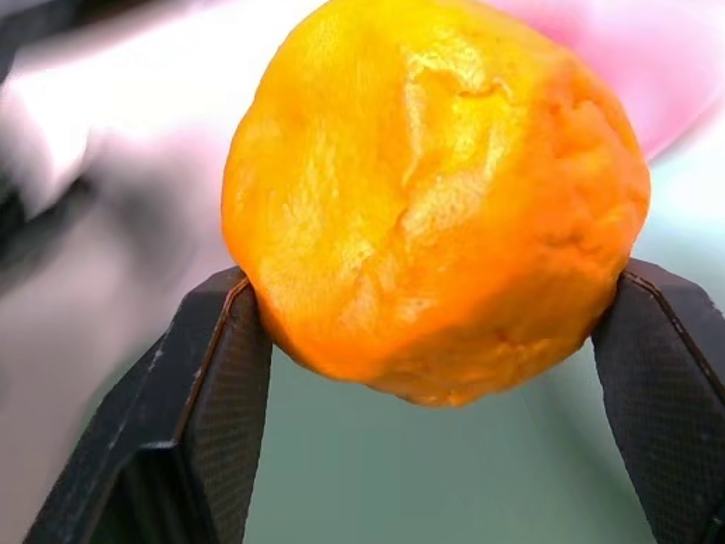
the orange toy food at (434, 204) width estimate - 2.6 inches
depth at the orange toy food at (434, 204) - 2.7 inches
